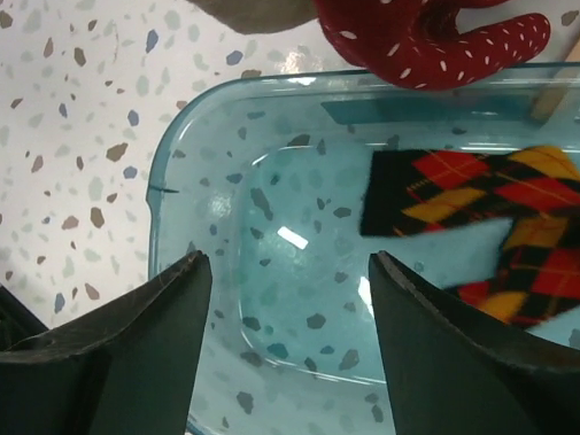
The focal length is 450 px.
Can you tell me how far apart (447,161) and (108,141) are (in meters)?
0.310

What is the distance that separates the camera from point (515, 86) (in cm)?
24.3

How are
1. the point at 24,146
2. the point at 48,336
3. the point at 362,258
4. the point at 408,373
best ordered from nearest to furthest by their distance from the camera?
the point at 48,336
the point at 408,373
the point at 362,258
the point at 24,146

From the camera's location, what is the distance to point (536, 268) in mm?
303

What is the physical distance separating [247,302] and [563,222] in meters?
0.246

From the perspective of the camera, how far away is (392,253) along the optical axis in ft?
1.139

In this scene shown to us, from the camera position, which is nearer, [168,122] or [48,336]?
[48,336]

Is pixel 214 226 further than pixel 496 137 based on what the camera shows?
Yes

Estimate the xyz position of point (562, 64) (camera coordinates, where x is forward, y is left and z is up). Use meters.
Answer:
(0.234, -0.144, 0.081)

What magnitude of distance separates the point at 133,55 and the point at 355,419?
0.376 meters

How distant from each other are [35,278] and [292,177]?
0.299m

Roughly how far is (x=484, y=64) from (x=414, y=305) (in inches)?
6.03

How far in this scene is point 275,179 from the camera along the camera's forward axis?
0.377 m

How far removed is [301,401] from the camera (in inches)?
14.73

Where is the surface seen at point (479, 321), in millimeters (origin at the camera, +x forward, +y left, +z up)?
(86, -36, -20)

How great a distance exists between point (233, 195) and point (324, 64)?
132mm

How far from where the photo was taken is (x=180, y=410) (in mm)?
113

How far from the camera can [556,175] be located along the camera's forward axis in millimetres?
299

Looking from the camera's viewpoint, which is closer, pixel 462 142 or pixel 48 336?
pixel 48 336

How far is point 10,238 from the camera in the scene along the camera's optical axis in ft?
1.569

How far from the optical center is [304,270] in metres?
0.370

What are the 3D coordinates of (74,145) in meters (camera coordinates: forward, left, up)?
(0.447, 0.216, 0.072)

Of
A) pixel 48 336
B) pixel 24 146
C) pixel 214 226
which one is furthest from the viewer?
pixel 24 146
